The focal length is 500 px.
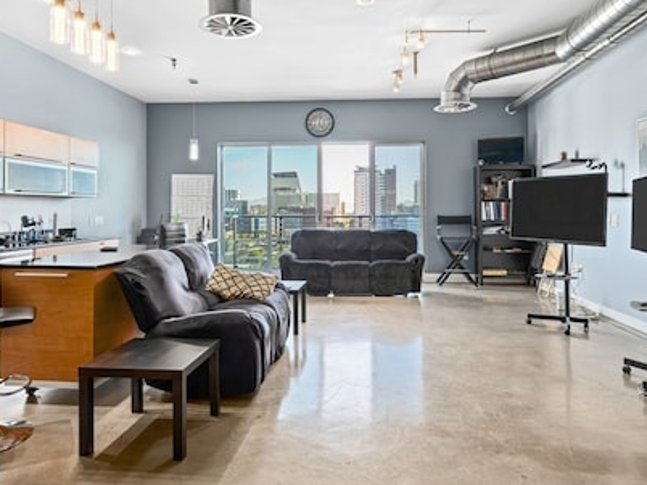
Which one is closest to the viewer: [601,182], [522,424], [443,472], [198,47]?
[443,472]

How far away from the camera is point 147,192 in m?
8.63

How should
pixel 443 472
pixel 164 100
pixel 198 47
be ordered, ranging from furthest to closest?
pixel 164 100 → pixel 198 47 → pixel 443 472

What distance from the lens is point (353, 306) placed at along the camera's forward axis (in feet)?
20.5

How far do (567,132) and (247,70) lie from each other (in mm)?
4400

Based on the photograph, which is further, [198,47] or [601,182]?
[198,47]

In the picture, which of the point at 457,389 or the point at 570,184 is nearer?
the point at 457,389

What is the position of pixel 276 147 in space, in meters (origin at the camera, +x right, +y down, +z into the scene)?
(-0.83, -1.67, 8.54)

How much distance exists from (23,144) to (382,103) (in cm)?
546

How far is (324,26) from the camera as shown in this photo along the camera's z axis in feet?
16.1

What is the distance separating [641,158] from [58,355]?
5.22 m

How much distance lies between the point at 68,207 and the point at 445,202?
5.70 metres

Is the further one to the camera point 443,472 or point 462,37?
point 462,37

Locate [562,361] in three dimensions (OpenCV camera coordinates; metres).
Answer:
(1.88, 0.92, 4.02)

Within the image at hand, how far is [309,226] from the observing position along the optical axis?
8.60 metres

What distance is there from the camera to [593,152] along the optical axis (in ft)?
19.4

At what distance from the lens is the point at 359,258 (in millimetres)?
7491

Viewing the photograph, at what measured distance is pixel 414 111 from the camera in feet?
27.3

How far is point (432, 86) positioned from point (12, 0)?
547cm

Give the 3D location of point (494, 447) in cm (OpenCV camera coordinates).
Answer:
(86, 102, 260)

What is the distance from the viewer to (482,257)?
7.88 m

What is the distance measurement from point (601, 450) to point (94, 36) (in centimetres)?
366

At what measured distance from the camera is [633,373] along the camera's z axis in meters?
3.77
